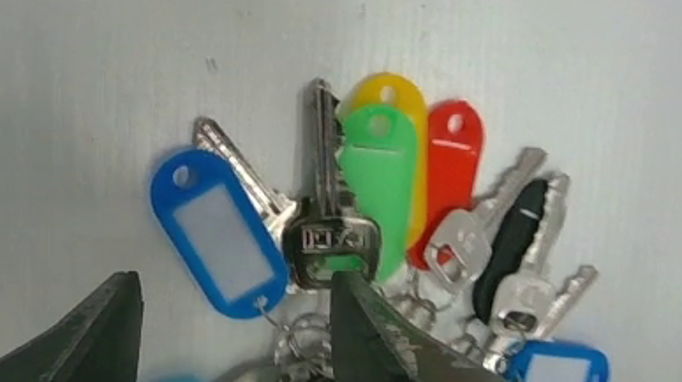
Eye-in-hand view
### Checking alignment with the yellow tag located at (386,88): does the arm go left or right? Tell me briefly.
right

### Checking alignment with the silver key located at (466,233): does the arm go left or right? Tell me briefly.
right

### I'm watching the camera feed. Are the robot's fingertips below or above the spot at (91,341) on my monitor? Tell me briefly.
In the photo, the robot's fingertips are above the spot at (91,341).

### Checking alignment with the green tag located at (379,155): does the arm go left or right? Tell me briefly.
right

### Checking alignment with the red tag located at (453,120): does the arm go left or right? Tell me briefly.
right

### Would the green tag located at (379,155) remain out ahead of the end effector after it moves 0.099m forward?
no

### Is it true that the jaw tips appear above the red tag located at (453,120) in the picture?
No.

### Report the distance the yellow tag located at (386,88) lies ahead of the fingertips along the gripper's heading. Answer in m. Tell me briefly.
I'd say 0.058m.

